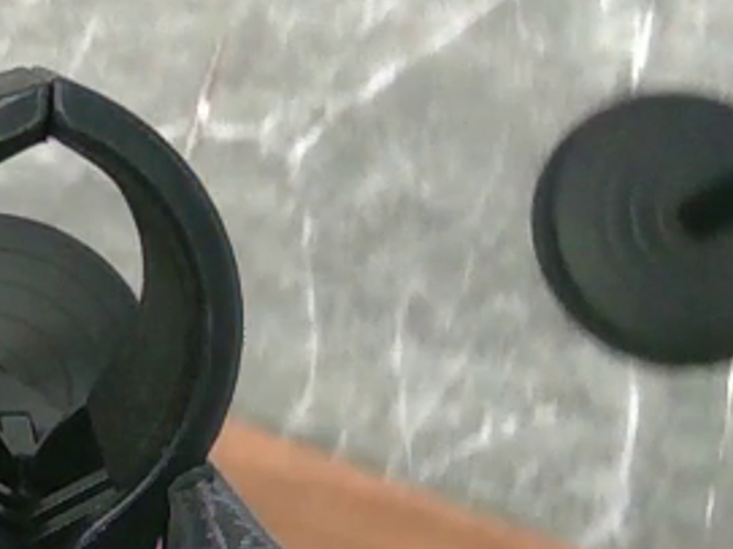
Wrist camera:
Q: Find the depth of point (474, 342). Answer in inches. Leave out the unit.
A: 18.2
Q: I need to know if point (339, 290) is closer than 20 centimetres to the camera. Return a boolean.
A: false
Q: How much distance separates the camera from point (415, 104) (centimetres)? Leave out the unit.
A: 48.1
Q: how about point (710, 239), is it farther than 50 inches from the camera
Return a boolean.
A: false
